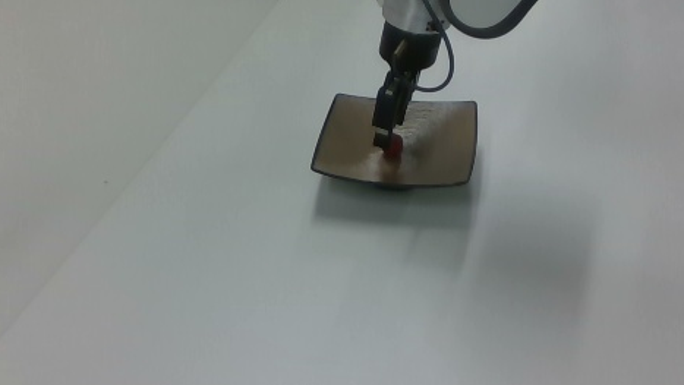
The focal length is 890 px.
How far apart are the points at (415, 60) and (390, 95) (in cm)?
5.4
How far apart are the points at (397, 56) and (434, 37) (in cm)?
5.0
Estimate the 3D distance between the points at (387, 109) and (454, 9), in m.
0.203
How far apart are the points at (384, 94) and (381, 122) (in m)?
0.046
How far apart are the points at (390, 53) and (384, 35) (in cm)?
2.4
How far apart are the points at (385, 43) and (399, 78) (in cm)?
4.8
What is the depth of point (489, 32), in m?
0.968
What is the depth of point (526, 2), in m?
0.933
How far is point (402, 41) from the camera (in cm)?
110.9
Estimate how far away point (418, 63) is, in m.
1.122
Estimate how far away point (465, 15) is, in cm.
95.5
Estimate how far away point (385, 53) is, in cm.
113.3
